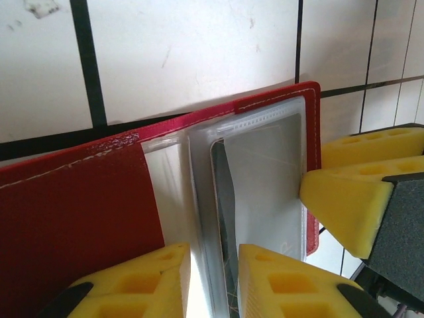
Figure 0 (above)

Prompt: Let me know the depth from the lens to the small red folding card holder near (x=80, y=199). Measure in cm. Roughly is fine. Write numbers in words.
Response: Seven centimetres

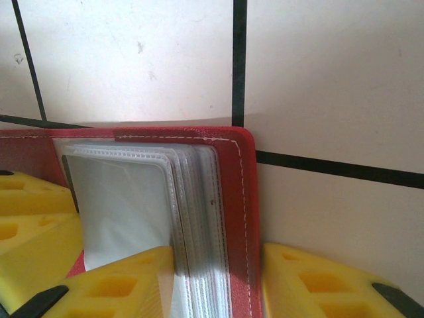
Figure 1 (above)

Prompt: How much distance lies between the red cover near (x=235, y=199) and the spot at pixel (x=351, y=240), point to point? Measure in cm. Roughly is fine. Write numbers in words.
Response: Four centimetres

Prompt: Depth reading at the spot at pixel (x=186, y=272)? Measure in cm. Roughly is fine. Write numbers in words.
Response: Nine centimetres

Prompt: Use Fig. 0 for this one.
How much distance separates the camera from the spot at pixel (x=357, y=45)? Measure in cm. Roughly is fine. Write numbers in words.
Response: Seventeen centimetres

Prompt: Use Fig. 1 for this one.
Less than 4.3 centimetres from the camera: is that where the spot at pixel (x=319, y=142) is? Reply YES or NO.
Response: NO

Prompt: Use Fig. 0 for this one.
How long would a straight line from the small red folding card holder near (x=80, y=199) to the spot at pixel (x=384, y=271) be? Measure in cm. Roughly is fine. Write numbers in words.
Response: Eleven centimetres

